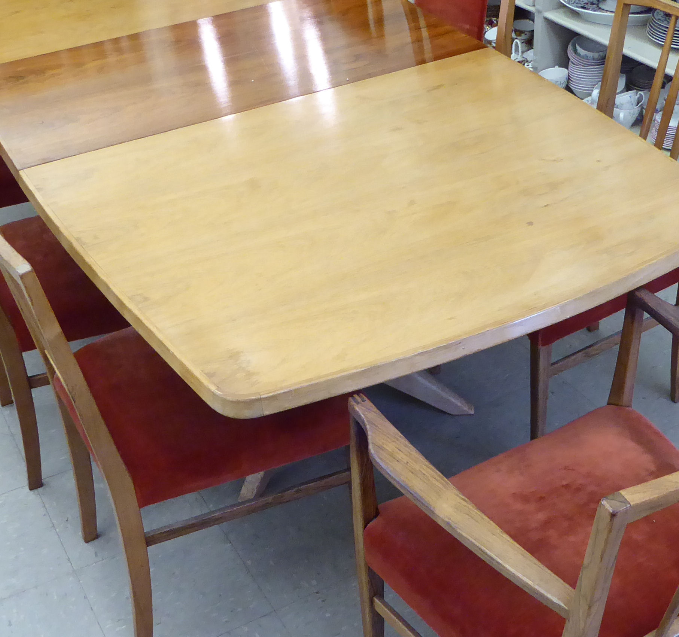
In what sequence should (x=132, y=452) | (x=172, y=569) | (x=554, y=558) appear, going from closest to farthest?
(x=554, y=558) < (x=132, y=452) < (x=172, y=569)

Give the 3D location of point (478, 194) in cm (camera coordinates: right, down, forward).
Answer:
(23, -20, 168)

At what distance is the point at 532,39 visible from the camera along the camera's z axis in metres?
3.56

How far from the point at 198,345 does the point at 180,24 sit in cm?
132

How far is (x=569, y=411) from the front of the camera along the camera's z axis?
230cm

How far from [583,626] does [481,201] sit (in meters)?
0.78

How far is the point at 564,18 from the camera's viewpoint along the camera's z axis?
3210 millimetres

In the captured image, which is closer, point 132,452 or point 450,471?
point 132,452

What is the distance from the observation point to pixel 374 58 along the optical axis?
2203 millimetres

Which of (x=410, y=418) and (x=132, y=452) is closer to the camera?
(x=132, y=452)

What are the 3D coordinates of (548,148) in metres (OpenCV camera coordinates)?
(0.37, -0.30, 1.79)

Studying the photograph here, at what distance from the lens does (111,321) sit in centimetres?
204

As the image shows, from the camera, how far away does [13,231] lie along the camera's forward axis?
2.20 meters

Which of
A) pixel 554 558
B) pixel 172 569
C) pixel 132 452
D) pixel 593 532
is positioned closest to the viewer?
pixel 593 532

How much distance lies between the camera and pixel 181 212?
1699 mm

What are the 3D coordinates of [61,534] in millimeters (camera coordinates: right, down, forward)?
(-571, 444, 2089)

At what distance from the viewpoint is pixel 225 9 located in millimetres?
2536

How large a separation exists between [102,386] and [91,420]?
0.24 metres

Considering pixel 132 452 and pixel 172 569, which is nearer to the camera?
pixel 132 452

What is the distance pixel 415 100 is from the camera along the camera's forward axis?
6.58 feet

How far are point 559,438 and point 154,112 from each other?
1.04 meters

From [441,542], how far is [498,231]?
491 mm

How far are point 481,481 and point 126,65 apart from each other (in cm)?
130
